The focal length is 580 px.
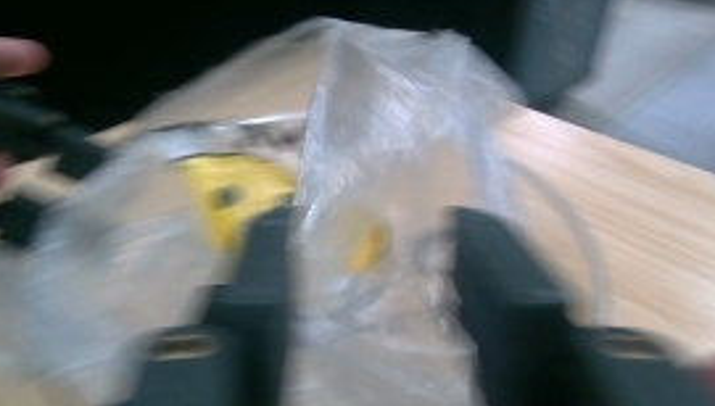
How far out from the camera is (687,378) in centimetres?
6.5

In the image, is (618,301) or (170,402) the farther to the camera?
(618,301)

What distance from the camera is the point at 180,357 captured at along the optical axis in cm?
6.4

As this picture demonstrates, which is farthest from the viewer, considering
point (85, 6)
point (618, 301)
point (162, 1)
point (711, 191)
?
point (162, 1)

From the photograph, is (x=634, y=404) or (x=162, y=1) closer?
(x=634, y=404)

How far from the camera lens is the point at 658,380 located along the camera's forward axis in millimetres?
64

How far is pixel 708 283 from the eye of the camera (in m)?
0.388

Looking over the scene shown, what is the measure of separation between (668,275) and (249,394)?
392 millimetres

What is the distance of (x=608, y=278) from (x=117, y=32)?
0.787 metres

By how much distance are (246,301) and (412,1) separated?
4.918 feet

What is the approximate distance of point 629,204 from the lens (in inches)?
18.14

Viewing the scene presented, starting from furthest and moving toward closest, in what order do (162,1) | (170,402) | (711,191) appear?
(162,1)
(711,191)
(170,402)

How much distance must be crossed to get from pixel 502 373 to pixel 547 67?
1818 millimetres

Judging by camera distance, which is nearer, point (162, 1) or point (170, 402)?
point (170, 402)

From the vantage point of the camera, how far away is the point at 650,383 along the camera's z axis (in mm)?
64

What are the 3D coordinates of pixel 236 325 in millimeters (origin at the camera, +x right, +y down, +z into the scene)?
(-15, 16, 72)

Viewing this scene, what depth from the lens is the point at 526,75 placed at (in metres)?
1.675

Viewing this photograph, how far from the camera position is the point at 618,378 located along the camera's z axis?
0.210 feet

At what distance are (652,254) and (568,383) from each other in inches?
15.09

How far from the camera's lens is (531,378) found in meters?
0.075

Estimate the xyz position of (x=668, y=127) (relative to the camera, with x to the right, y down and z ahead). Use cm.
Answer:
(100.9, -24.3, 192.1)

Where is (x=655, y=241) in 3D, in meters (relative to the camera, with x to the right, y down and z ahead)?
(0.214, 0.028, 0.423)
